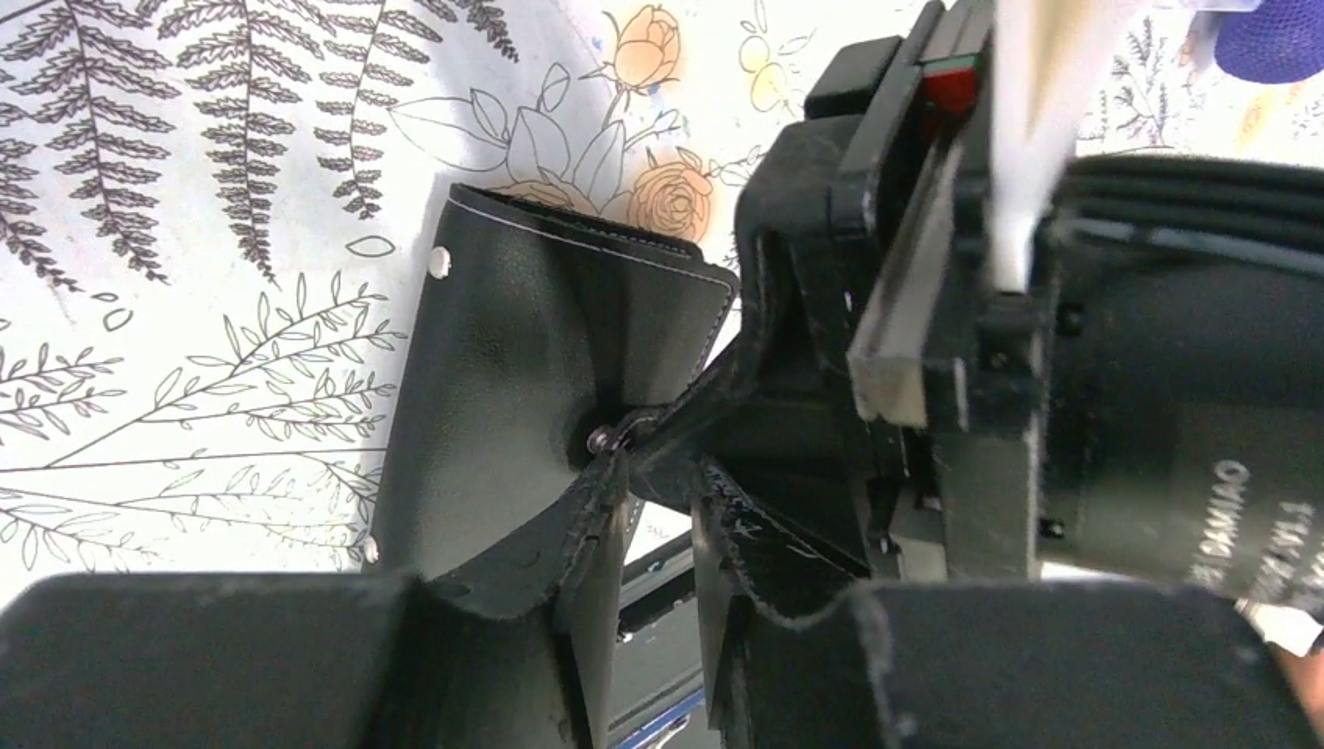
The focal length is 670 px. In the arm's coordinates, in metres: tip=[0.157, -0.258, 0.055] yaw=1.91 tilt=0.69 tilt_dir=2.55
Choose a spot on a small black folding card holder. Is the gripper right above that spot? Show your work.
Small black folding card holder: pixel (572, 312)
Going straight down, the gripper lands at: (588, 406)
Error right in the image: about -0.004 m
Error up in the image: about 0.027 m
Image right, in the arm's axes = (cos(yaw), sin(yaw)) = (cos(1.91), sin(1.91)) = (-0.333, 0.943)
Image up, in the arm's axes = (-sin(yaw), cos(yaw)) = (-0.943, -0.333)
Move = error right * image right + error up * image up = -0.004 * (-0.333, 0.943) + 0.027 * (-0.943, -0.333) = (-0.024, -0.013) m
Goal = tip + move = (0.157, -0.258) + (-0.024, -0.013) = (0.133, -0.271) m
Distance to move = sqrt((-0.024)^2 + (-0.013)^2) = 0.027 m
Lined up (within 0.02 m)? 0.027 >= 0.02, so no
